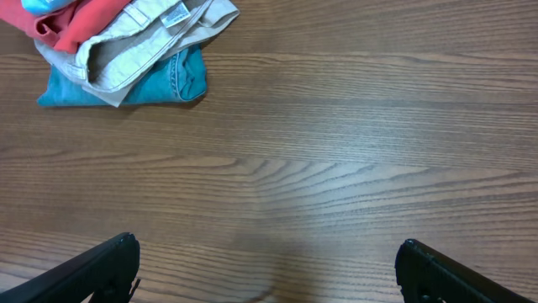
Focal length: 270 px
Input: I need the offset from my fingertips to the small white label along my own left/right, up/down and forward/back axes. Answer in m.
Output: left by 0.118 meters, up by 0.078 meters, forward by 0.323 meters
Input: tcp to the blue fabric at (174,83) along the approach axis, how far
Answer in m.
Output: 0.301 meters
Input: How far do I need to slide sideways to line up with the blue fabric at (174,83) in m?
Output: left by 0.129 meters
